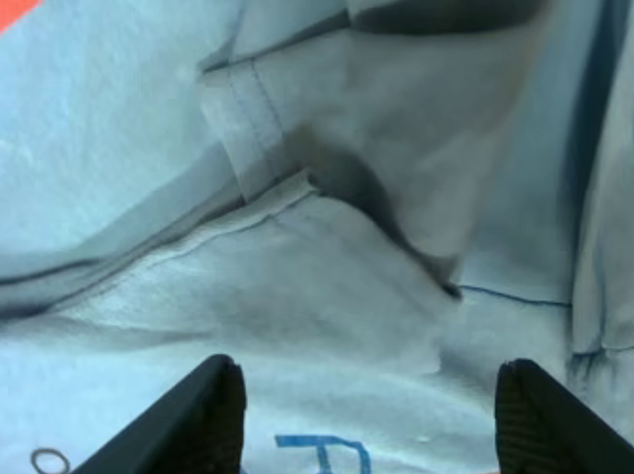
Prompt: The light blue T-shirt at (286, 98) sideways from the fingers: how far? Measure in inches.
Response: 0.9 inches left

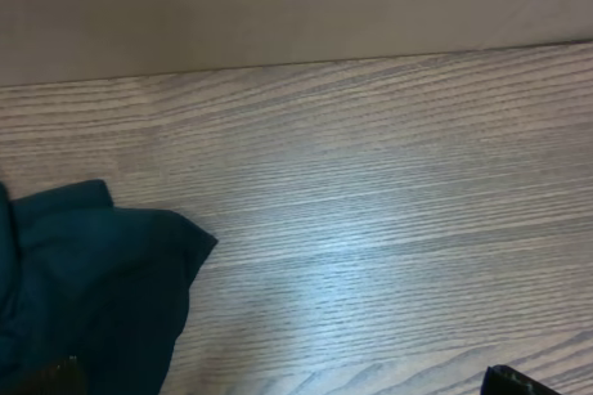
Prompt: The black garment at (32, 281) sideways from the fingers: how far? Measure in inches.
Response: 7.1 inches left

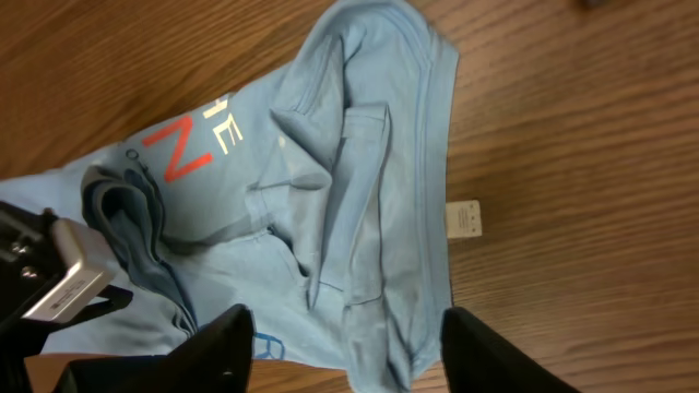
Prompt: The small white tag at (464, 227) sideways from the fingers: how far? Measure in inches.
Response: 3.3 inches right

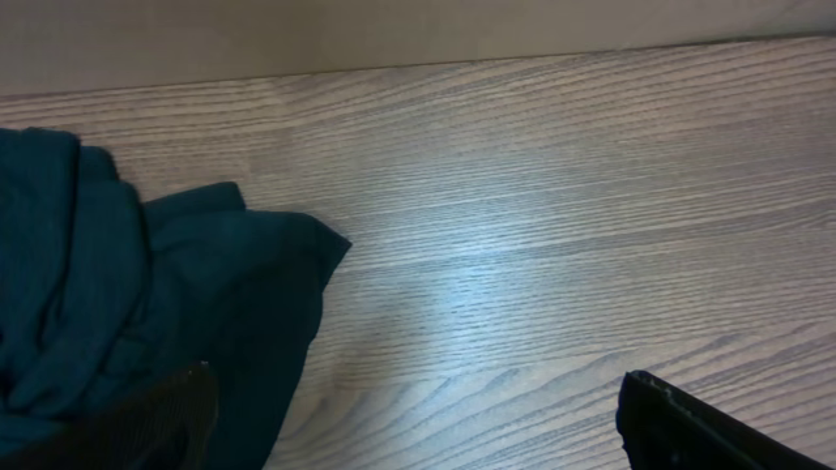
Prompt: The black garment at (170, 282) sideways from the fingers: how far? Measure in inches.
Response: 7.0 inches left

